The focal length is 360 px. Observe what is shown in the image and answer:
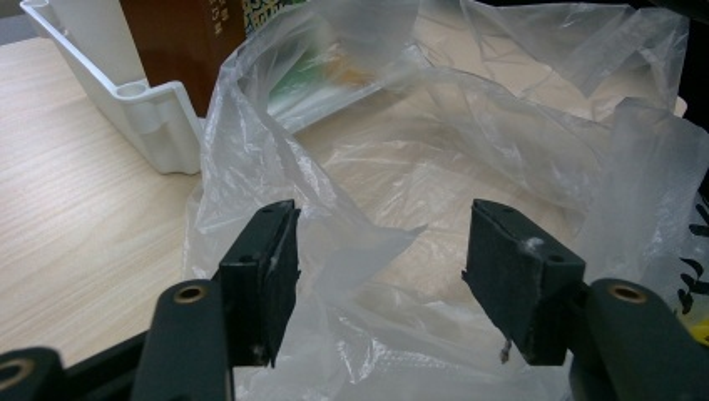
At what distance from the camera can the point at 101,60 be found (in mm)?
333

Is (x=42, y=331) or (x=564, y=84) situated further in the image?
(x=564, y=84)

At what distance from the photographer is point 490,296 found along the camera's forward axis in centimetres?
9.1

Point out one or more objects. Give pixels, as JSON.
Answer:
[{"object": "clear plastic bag", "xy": [467, 142]}]

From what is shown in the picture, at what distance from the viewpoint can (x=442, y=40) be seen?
0.975 feet

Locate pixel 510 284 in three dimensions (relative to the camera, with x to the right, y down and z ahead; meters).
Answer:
(0.035, 0.019, 0.081)

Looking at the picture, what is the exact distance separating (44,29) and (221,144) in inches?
8.98

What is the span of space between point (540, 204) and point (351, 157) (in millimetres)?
150

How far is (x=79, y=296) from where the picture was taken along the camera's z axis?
205 mm

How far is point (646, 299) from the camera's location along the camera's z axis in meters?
0.063

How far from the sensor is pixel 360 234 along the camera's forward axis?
143 mm

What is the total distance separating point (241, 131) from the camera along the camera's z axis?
0.153 metres

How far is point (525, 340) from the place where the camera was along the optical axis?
0.249 ft

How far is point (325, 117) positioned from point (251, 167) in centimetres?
19.2

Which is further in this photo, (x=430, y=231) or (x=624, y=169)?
(x=430, y=231)

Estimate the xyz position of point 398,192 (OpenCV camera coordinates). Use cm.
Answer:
(3.4, -0.6, 27.5)

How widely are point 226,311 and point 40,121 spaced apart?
35.6 centimetres

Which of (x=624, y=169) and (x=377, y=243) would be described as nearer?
(x=377, y=243)
